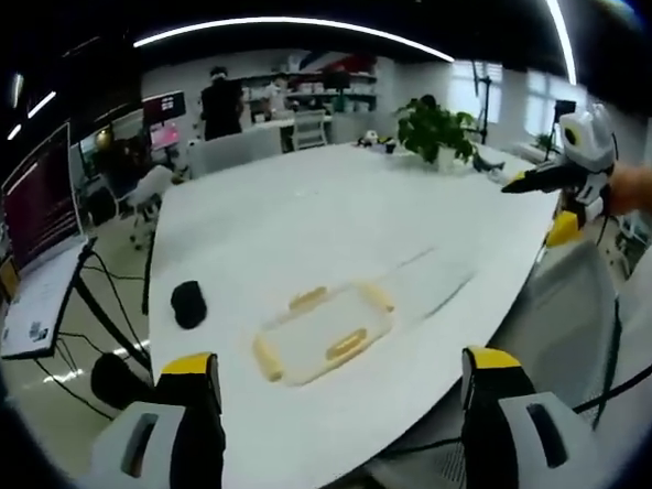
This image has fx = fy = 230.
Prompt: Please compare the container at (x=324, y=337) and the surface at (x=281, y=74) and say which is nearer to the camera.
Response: The container at (x=324, y=337) is closer to the camera.

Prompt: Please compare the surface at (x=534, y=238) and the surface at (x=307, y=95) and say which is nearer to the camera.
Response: The surface at (x=534, y=238) is closer to the camera.

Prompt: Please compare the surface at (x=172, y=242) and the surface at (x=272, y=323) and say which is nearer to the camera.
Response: The surface at (x=272, y=323) is closer to the camera.

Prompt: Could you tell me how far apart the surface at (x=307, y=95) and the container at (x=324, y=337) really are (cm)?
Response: Just about 529.6 centimetres.

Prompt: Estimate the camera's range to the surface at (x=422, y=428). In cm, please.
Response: It's roughly 19.6 centimetres from the lens.

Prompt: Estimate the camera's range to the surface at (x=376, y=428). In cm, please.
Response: Around 19.6 centimetres.

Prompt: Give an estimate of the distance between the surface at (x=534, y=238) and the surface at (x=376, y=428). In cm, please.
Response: It comes to 63.3 centimetres.

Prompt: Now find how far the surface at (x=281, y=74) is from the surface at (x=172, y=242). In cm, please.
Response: I'd say 504.7 centimetres.

